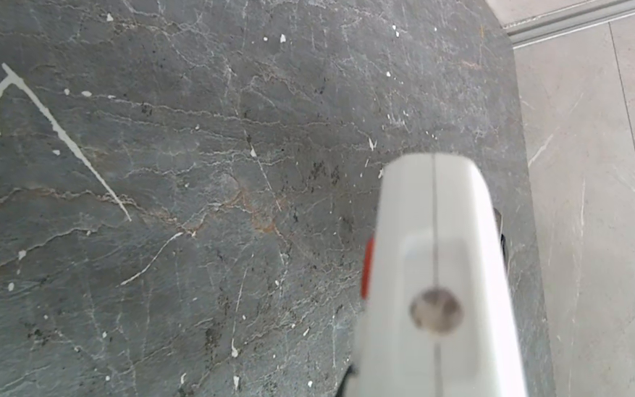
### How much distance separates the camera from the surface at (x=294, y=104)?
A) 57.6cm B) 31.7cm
B

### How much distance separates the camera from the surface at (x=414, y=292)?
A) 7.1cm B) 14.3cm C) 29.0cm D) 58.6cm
A

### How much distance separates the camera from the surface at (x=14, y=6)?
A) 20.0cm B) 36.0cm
A

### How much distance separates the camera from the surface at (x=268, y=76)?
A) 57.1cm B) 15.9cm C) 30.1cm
C

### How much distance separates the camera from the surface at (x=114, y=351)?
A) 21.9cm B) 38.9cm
A

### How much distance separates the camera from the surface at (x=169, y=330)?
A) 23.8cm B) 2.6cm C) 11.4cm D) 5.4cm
A

